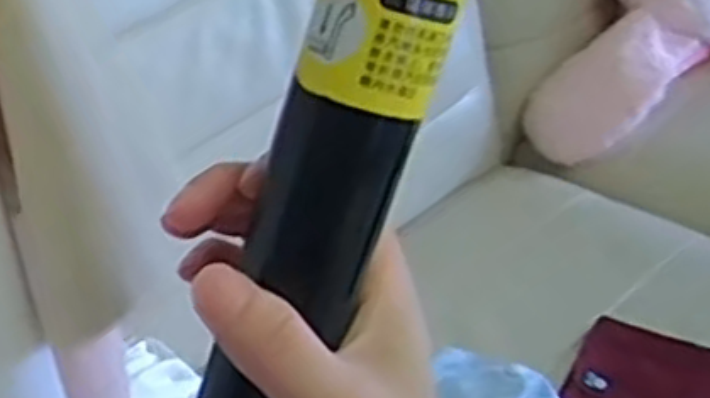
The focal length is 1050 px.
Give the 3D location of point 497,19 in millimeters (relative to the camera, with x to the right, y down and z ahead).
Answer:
(189, -243, 1488)

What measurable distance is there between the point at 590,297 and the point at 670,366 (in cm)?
20.8

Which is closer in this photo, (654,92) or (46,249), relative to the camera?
(46,249)

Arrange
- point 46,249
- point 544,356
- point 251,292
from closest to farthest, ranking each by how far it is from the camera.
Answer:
point 251,292 → point 46,249 → point 544,356

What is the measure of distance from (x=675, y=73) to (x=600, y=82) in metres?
0.10

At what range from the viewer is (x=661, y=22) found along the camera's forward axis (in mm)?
1502

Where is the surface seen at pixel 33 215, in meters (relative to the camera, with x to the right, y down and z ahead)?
(-0.116, 0.006, 0.369)

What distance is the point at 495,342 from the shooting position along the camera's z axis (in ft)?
4.52

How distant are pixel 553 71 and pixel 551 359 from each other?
409 millimetres

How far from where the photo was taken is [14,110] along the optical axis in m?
0.35

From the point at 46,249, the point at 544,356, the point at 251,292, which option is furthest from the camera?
the point at 544,356

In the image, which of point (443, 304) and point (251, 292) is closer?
point (251, 292)

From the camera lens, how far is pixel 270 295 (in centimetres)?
27.8

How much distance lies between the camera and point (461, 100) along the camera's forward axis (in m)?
1.49

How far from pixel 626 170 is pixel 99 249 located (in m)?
1.20

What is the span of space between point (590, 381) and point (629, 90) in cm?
48.3

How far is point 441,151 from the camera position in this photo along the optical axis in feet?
4.93

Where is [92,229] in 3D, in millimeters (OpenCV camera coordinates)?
(-95, 11, 373)

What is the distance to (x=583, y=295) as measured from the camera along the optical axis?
1355 mm

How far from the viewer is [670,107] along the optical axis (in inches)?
57.08

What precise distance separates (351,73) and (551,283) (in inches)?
44.87

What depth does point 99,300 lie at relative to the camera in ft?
1.27
